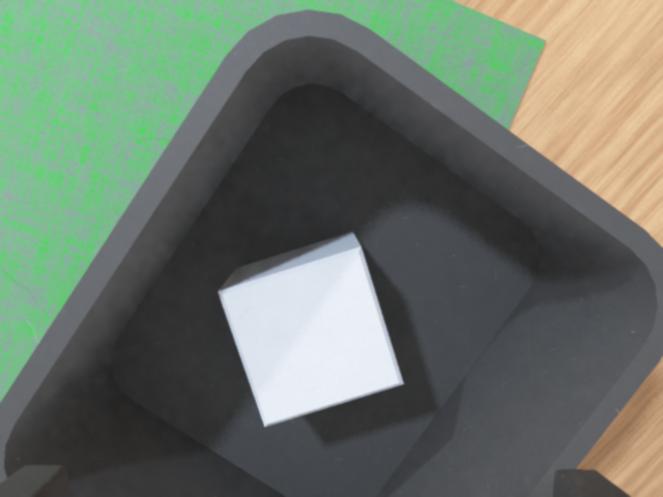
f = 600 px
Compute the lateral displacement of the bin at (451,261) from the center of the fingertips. right 1.9 inches
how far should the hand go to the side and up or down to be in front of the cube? left 0.1 inches, then up 0.2 inches
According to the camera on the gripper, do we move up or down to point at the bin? up
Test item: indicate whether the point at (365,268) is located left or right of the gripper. right
